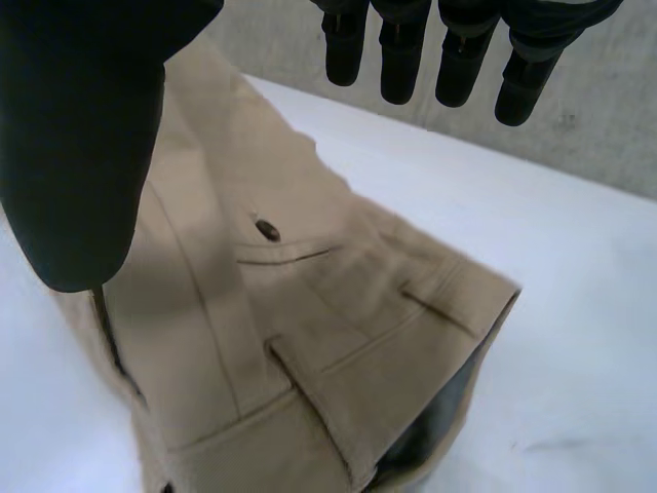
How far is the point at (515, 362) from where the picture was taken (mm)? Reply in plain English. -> In camera coordinates, the point at (515, 362) has a depth of 263 mm.
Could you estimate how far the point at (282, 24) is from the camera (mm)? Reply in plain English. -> The distance from the camera to the point at (282, 24) is 715 mm.
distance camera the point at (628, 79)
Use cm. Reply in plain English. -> In camera coordinates, the point at (628, 79) has a depth of 52.3 cm.
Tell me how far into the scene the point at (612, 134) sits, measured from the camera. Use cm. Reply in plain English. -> The estimated depth of the point at (612, 134) from the camera is 55.7 cm.
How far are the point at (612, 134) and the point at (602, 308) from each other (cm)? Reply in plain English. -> The distance from the point at (612, 134) to the point at (602, 308) is 36.2 cm.
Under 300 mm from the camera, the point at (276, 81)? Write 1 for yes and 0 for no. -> 0
